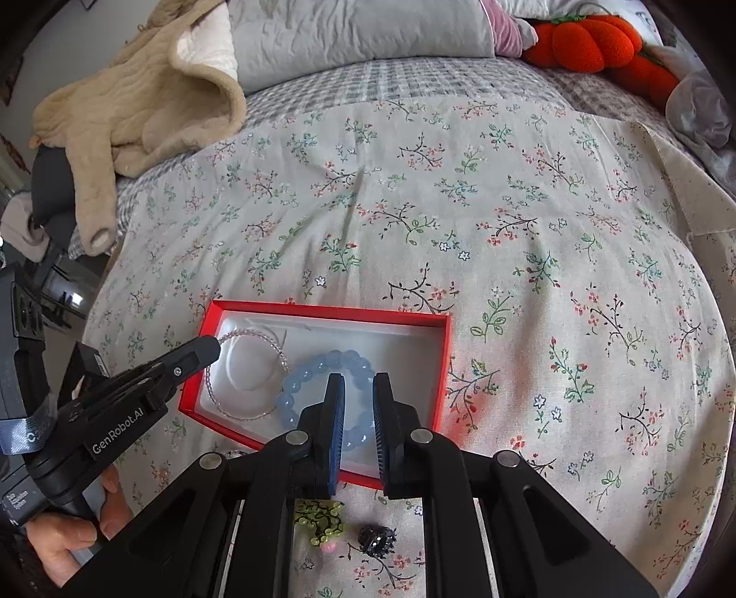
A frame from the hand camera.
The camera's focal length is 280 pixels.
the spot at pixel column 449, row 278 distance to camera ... 213 mm
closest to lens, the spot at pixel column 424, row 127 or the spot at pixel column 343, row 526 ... The spot at pixel column 343, row 526
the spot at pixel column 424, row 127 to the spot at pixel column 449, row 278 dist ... 215 mm
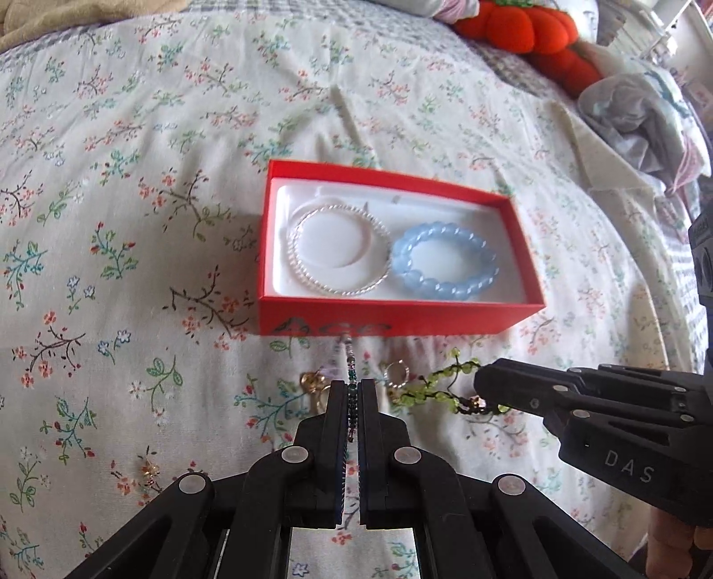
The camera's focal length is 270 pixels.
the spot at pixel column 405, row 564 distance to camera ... 152 mm
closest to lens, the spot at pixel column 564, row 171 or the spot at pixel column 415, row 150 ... The spot at pixel column 415, row 150
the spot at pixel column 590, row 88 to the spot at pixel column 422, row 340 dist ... 762 mm
